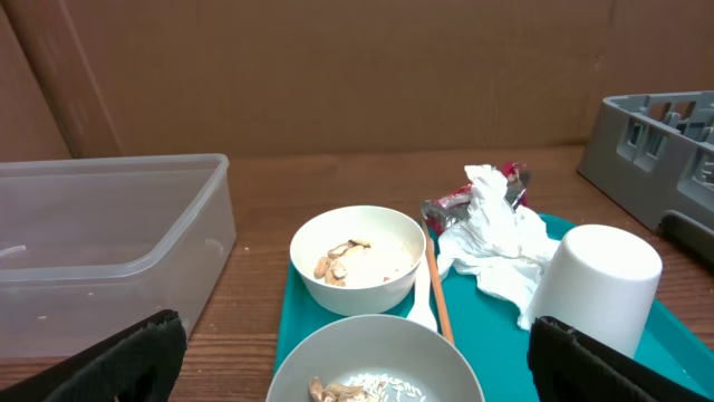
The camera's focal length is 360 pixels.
Q: How far to go forward till I'm level with the cup? Roughly is fine.
A: 112 mm
Q: Looking at the image, how far left or right of the fingertips is the cup? Roughly is fine.
A: 154 mm right
Q: Left or right: where is the slim wooden stick relative to the jaws?
A: Right
Q: How far forward along the gripper's pointing direction does the slim wooden stick sit relative to the gripper's fingertips? Roughly is fine.
A: 158 mm
